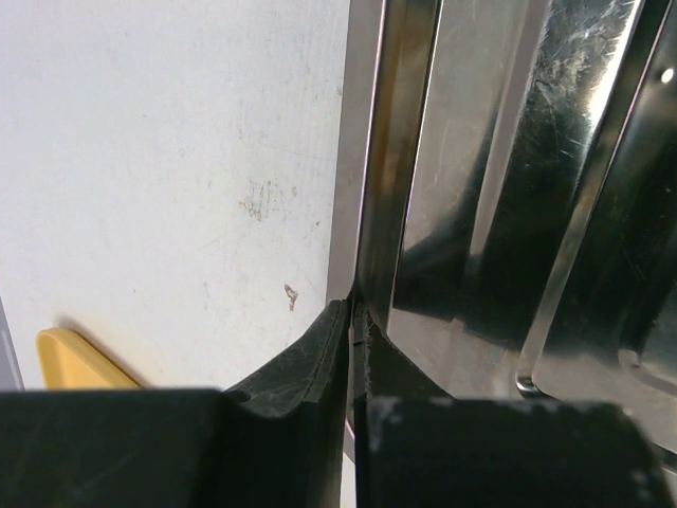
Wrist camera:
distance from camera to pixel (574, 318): 117 millimetres
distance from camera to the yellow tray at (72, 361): 334 millimetres
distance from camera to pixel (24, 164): 275 millimetres
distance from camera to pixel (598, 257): 108 millimetres
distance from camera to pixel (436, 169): 126 millimetres
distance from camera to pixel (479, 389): 146 millimetres
